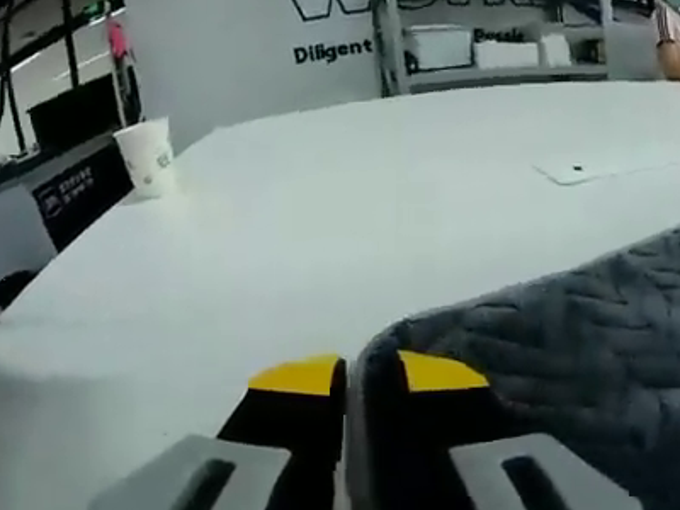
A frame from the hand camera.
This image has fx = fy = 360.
The distance between the lens and the cup seen at (148, 157) is 0.348 metres.
Between the spot at (75, 174) and the white counter seen at (323, 216), the one lying at greater depth is the spot at (75, 174).
The depth of the spot at (441, 393) is 0.089 metres.
Relative to the camera, the spot at (413, 281) sits at a depth of 0.176 metres.
